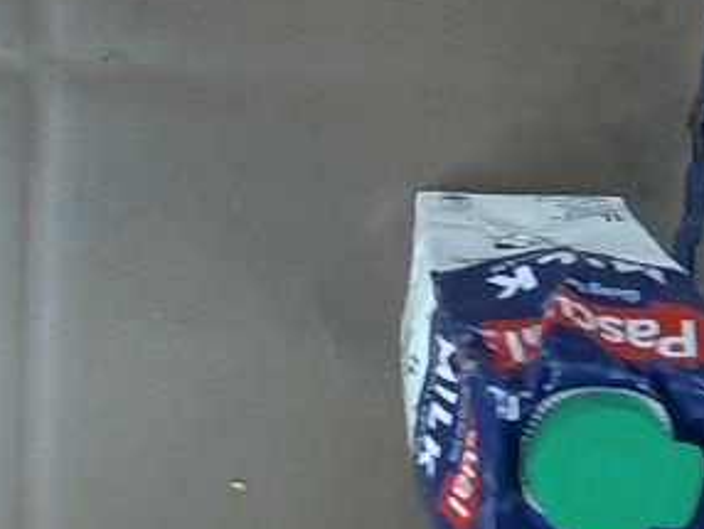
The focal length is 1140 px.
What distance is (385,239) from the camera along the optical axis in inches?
16.47

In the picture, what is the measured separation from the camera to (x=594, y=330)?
0.837 ft

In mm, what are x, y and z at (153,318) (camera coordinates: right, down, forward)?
(-74, 20, 428)

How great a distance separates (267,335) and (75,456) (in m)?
0.09

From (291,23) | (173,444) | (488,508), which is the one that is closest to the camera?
(488,508)

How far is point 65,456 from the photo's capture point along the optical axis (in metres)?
0.44

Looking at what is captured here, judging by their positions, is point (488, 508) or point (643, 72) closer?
point (488, 508)

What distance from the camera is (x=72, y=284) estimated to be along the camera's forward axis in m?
0.43

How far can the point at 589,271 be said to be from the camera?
0.900 ft

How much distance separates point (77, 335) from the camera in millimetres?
431

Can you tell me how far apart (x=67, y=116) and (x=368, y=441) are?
165 millimetres

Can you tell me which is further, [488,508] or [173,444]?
[173,444]

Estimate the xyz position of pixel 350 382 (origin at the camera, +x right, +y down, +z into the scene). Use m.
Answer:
(0.000, 0.045, 0.432)

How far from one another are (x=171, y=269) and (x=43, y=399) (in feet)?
0.24

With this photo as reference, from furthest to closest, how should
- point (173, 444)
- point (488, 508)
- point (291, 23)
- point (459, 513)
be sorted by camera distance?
point (173, 444) > point (291, 23) > point (459, 513) > point (488, 508)

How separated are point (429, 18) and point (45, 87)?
13.9cm

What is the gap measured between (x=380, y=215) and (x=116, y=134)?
100 millimetres

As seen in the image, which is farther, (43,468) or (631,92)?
(43,468)

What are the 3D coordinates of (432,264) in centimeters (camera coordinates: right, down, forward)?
(2.2, 0.0, 31.8)

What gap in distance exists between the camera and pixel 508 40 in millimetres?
399

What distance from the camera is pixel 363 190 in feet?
1.36

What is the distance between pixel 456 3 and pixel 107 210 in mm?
147

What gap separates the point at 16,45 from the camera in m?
0.40
